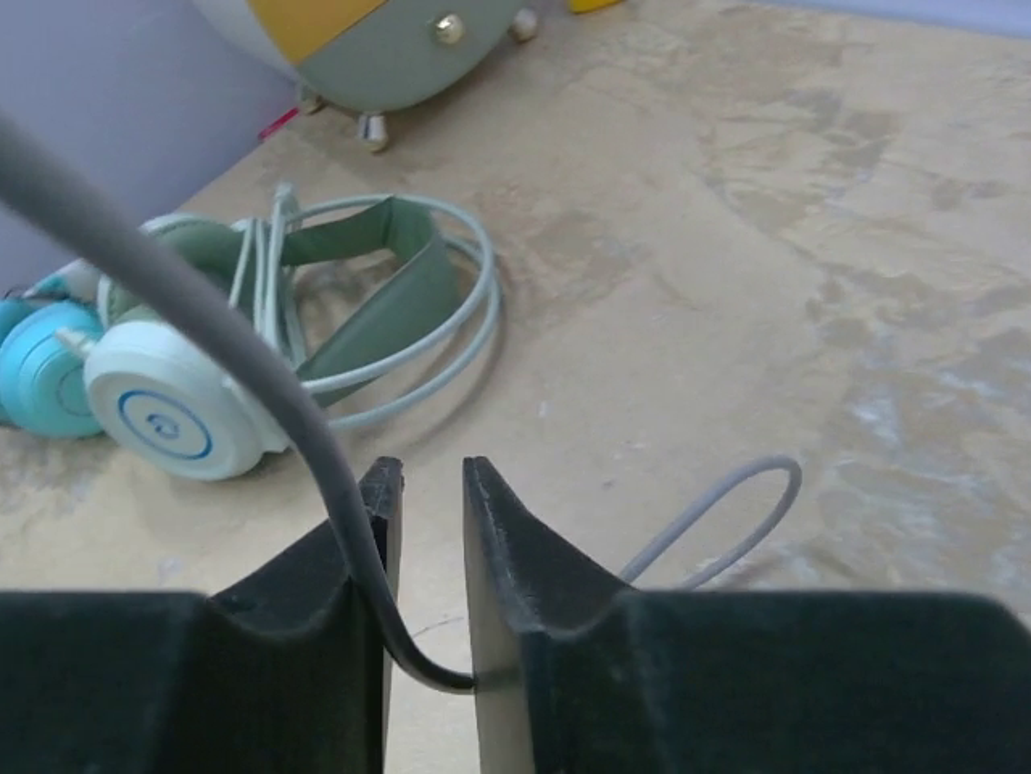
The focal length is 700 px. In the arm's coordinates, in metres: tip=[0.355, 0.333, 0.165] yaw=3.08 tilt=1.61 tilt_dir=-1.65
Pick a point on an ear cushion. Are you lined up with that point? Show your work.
Ear cushion: pixel (39, 379)
Spot straight below the gripper: (585, 695)
Error right in the picture ≈ -0.278 m
Error up in the picture ≈ 0.188 m
Picture right, in the arm's axes = (cos(yaw), sin(yaw)) = (cos(3.08), sin(3.08)) = (-0.998, 0.062)
Picture up, in the arm's axes = (-sin(yaw), cos(yaw)) = (-0.062, -0.998)
Move = error right × picture right + error up × picture up = -0.278 × (-0.998, 0.062) + 0.188 × (-0.062, -0.998) = (0.266, -0.205) m
Target = tip + move = (0.355, 0.333) + (0.266, -0.205) = (0.621, 0.128) m
Distance to move = √(0.266² + (-0.205)²) = 0.336 m
Lined up (within 0.02 m)? 0.336 ≥ 0.02, so no
